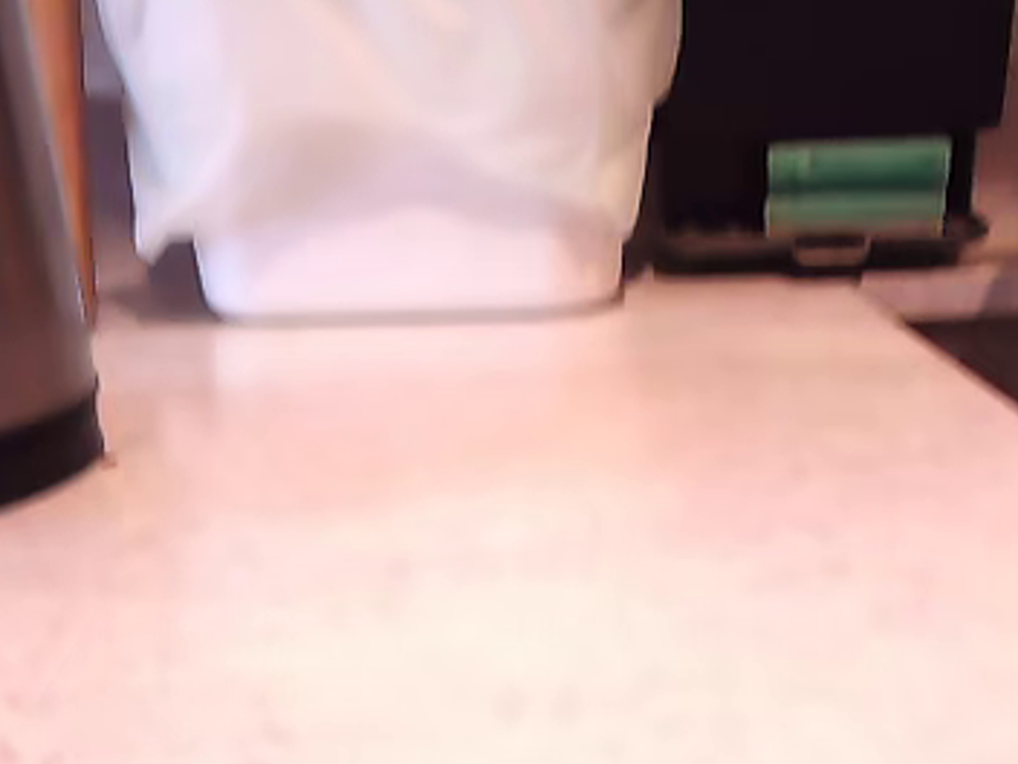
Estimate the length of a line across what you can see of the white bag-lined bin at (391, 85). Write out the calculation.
Real span ≈ 25.2 cm
Edges: (122, 83), (669, 83)
Span in the image = 669 - 122 = 547 px
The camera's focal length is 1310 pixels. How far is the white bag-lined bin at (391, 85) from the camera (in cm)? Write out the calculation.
Distance from the camera = focal length · real span / span in the image = 1310 · 25.2 / 547 = 60.4 cm
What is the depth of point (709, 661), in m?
0.26
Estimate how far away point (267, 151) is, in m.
0.58
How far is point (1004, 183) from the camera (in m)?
0.79
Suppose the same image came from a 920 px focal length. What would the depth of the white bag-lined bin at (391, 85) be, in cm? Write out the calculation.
Distance from the camera = focal length · real span / span in the image = 920 · 25.2 / 547 = 42.4 cm
